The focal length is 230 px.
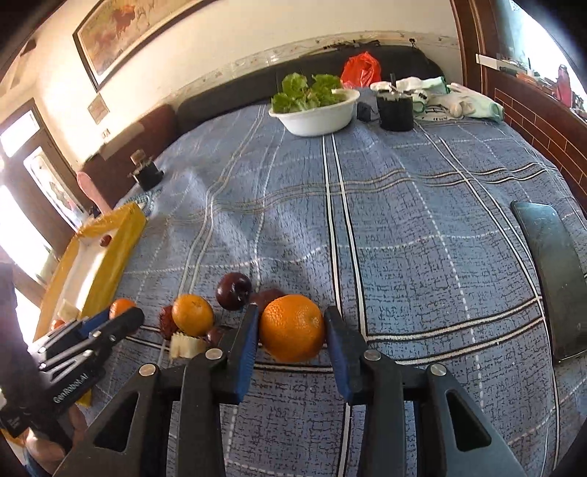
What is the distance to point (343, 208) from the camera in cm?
20.0

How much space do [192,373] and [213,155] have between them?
43.2 cm

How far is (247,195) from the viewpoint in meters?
0.26

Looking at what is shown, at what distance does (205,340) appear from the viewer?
0.14 meters

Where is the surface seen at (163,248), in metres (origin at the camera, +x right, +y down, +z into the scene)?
(-0.160, -0.006, 0.253)

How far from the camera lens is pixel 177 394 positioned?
0.203 feet

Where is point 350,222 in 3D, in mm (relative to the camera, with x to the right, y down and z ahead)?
(51, -26, 186)

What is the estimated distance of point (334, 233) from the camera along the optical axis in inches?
7.18

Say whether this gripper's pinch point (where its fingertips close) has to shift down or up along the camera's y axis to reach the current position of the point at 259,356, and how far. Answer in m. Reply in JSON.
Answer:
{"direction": "down", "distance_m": 0.033}

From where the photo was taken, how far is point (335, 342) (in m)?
0.09

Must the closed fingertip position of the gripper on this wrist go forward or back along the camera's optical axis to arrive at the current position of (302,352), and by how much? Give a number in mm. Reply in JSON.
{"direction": "back", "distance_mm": 29}

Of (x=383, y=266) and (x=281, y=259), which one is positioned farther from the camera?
(x=281, y=259)

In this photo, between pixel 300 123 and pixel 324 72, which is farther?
pixel 324 72

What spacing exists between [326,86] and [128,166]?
1.43m

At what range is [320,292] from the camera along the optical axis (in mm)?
154

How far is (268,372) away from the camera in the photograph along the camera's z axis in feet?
0.43

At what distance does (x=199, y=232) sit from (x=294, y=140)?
0.679 feet

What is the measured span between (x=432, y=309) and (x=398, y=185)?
0.13 meters

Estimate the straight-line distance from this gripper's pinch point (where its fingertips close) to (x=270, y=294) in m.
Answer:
0.02

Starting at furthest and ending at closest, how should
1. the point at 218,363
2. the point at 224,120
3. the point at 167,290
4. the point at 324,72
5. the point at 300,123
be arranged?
the point at 324,72, the point at 224,120, the point at 300,123, the point at 167,290, the point at 218,363

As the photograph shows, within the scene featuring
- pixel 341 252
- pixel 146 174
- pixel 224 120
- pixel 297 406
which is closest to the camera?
pixel 297 406

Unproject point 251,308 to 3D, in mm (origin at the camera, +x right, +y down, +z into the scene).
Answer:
(-20, 29, 113)

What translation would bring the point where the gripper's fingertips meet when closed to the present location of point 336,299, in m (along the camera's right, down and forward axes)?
(0.030, -0.006, 0.016)

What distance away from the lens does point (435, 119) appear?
10.67 inches

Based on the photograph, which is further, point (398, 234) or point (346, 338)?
point (398, 234)

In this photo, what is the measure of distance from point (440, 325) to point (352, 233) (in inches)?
3.93

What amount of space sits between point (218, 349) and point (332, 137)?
318 millimetres
